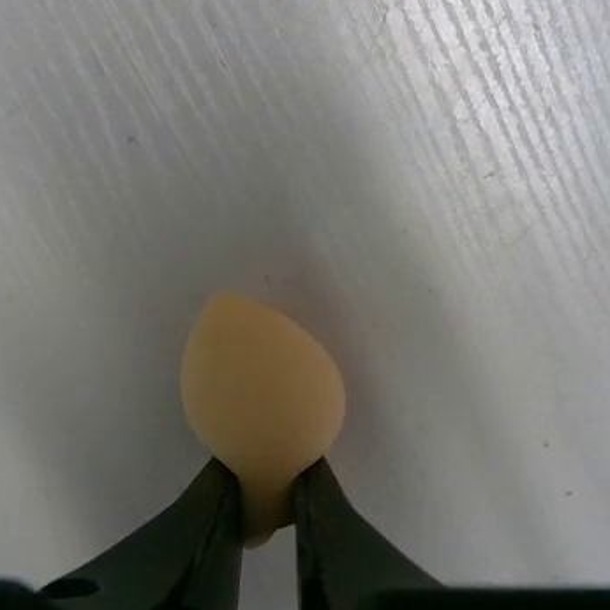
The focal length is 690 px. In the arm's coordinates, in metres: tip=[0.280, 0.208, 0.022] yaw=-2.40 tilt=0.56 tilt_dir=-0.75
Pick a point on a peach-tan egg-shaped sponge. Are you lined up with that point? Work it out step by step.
Peach-tan egg-shaped sponge: at (261, 388)
Where the gripper would land: (272, 461)
Error right in the image ≈ 0.000 m
Error up in the image ≈ 0.022 m
Image right, in the arm's axes = (cos(yaw), sin(yaw)) = (cos(-2.40), sin(-2.40)) = (-0.737, -0.675)
Image up, in the arm's axes = (-sin(yaw), cos(yaw)) = (0.675, -0.737)
Move = error right * image right + error up * image up = 0.000 * (-0.737, -0.675) + 0.022 * (0.675, -0.737) = (0.015, -0.016) m
New position = tip + move = (0.280, 0.208) + (0.015, -0.016) = (0.295, 0.192) m
Length of the move = sqrt(0.015^2 + (-0.016)^2) = 0.022 m
Lined up (within 0.02 m)? 0.022 >= 0.02, so no
